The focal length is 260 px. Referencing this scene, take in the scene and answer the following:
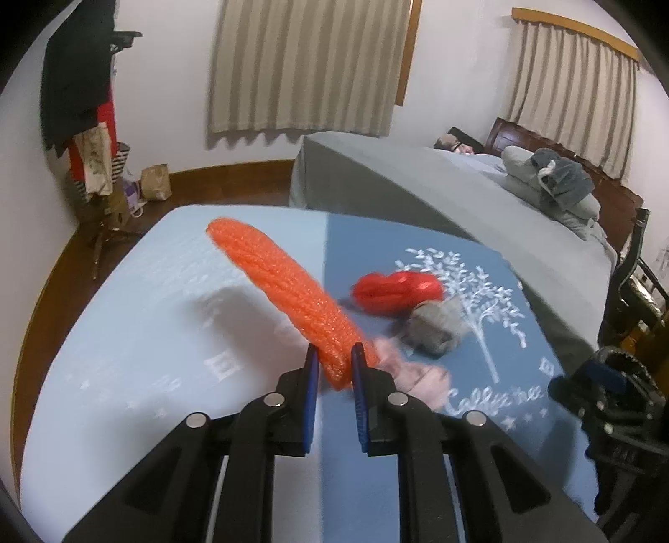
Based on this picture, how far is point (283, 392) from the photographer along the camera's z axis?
0.083 metres

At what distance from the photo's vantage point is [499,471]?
0.044 m

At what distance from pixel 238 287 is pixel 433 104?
9.451 ft

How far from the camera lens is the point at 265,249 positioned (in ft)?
0.477

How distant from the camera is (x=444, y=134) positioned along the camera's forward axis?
7.810 feet

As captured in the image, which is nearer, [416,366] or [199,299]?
[416,366]

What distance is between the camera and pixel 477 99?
2.026m

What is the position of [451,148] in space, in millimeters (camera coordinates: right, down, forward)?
(1255, -1462, 2256)

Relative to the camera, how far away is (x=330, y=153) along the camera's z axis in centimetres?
120.6

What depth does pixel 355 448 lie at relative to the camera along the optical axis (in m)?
0.152

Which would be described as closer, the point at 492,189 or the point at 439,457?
the point at 439,457

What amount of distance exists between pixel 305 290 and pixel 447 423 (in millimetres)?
96

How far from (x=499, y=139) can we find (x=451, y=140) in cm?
55.0

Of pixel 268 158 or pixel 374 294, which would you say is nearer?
pixel 374 294

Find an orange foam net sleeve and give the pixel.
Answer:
[276,276]

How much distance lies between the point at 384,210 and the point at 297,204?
0.776 metres

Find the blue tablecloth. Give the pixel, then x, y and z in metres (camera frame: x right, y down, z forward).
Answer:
(126,334), at (-0.198, 0.047, 0.181)

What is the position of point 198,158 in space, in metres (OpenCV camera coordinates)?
(-1.020, -0.951, 1.553)

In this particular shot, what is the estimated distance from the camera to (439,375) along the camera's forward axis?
172 millimetres
